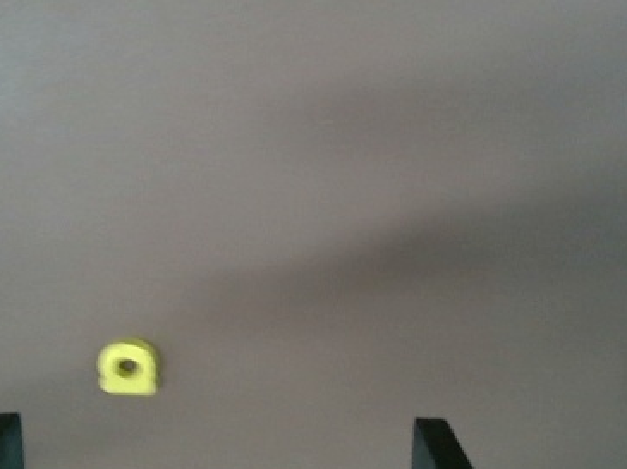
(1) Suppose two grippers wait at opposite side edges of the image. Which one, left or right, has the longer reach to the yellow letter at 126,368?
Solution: right
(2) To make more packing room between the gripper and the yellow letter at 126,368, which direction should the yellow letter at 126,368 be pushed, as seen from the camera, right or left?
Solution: left
